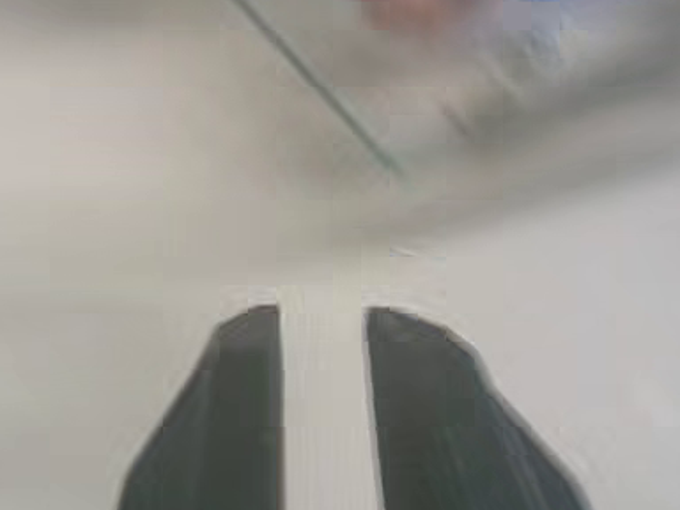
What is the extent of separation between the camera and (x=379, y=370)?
0.275 feet

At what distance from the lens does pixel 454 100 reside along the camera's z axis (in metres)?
0.212

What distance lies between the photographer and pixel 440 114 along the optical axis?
209 mm

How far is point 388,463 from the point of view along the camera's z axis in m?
0.077

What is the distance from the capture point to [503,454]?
0.222 feet

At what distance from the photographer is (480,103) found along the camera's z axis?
0.213m

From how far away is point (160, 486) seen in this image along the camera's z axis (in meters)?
0.064
